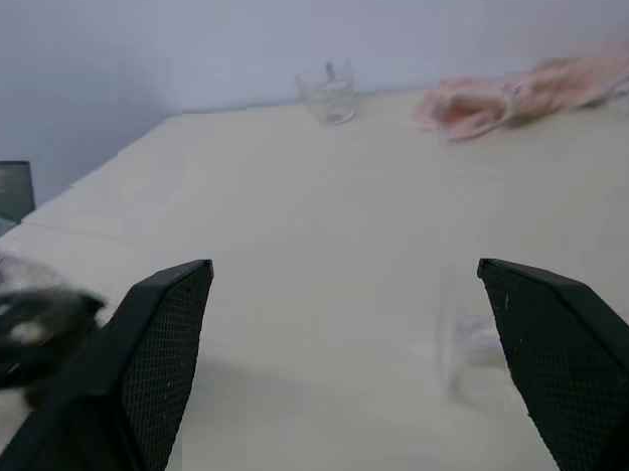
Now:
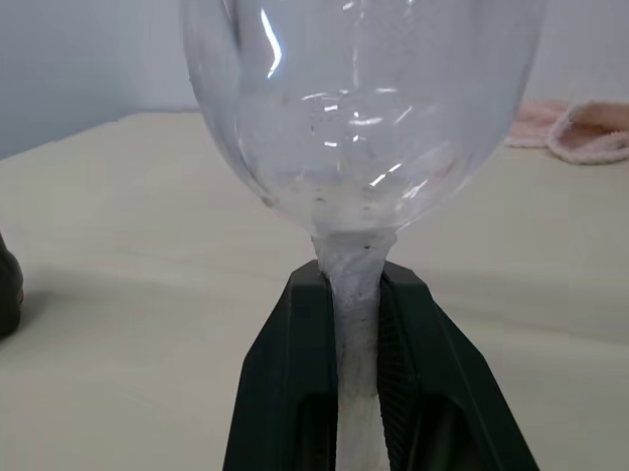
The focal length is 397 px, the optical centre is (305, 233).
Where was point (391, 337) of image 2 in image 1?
on the gripper
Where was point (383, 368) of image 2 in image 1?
on the gripper
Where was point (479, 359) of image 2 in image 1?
on the gripper
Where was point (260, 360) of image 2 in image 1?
on the gripper
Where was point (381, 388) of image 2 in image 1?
on the gripper
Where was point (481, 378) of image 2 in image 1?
on the gripper
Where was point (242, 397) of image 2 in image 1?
on the gripper
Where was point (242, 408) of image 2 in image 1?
on the gripper
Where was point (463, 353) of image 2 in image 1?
on the gripper
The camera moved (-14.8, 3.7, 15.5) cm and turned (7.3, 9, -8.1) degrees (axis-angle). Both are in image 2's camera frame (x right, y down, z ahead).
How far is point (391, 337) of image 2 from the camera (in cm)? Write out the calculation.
Match in image 1: it moves with the camera, so can't triangulate
Estimated depth ≈ 7.0 cm
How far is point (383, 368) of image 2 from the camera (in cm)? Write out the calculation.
Match in image 1: it moves with the camera, so can't triangulate
Estimated depth ≈ 7.5 cm
